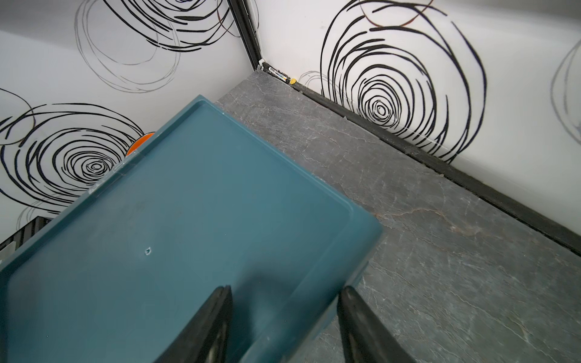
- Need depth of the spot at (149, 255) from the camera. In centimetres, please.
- 12.6 cm
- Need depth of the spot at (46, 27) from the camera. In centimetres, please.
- 38.5 cm
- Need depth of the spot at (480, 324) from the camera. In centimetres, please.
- 23.0 cm
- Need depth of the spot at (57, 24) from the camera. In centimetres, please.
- 39.1 cm
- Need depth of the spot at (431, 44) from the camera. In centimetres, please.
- 27.2 cm
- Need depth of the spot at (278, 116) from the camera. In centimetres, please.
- 48.9 cm
